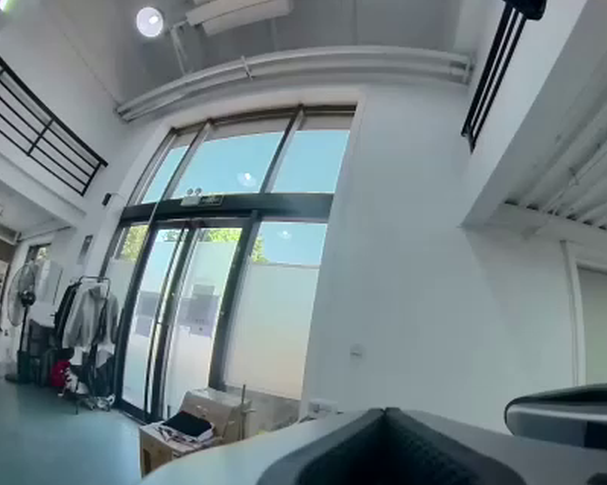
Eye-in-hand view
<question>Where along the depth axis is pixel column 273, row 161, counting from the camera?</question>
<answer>306.0 cm</answer>
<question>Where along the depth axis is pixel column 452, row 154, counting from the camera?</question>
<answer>209.2 cm</answer>
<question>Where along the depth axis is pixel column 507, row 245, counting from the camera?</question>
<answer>149.7 cm</answer>
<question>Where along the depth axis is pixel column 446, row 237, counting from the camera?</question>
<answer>168.4 cm</answer>
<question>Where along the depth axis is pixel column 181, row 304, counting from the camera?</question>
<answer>254.4 cm</answer>
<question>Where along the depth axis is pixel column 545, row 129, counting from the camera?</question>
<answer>76.9 cm</answer>
